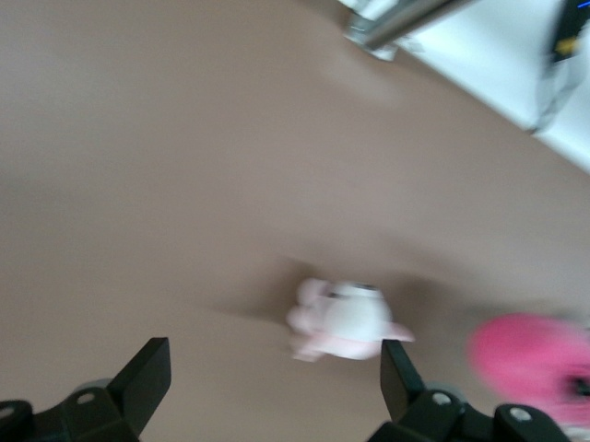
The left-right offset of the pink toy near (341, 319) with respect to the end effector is 7.1cm to the right.
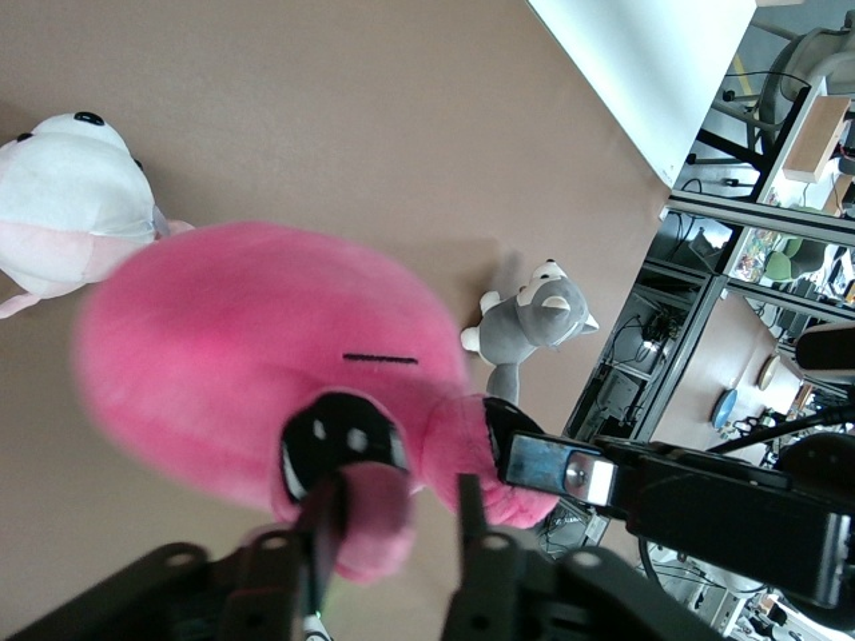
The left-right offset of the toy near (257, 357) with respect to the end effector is 6.8cm to the left.
